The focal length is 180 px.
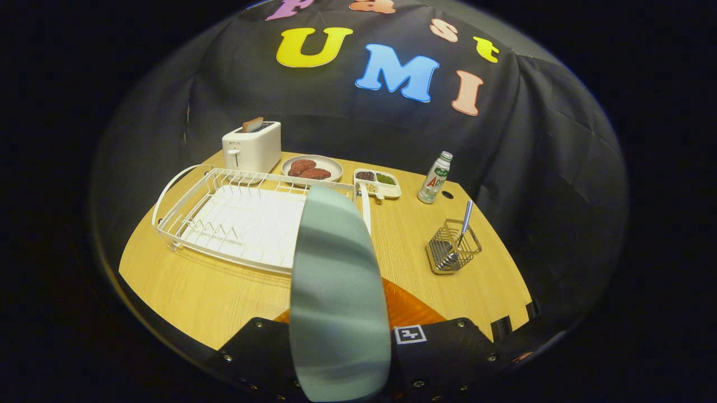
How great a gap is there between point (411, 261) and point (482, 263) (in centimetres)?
20.7

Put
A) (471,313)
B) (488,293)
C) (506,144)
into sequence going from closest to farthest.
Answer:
(471,313) → (488,293) → (506,144)

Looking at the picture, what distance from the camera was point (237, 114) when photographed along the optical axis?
1.848ft

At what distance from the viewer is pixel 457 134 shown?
782mm

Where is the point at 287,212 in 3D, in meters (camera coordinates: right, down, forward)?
(-0.174, 0.009, 0.395)

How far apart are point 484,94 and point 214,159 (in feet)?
4.42

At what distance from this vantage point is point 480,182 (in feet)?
3.05

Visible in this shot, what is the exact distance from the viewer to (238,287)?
22.1cm

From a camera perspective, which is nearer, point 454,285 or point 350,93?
point 454,285

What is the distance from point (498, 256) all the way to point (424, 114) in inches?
29.22

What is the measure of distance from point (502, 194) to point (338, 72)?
3.436 ft

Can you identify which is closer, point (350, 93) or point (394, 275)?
point (394, 275)

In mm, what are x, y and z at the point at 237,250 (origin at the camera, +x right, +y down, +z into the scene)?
(-240, 92, 284)

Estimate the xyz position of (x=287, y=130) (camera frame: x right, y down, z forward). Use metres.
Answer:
(-0.328, -0.389, 0.682)

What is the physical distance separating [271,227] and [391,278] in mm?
266

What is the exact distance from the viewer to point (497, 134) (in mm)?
746

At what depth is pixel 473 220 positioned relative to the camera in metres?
0.54

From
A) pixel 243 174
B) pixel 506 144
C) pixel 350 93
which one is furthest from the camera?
pixel 506 144

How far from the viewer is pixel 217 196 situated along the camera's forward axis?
1.216ft

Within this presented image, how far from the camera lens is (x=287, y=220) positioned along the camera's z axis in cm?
37.6

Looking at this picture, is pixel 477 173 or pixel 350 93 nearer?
pixel 350 93

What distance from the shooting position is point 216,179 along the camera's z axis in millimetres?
376

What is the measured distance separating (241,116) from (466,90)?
1.09 m
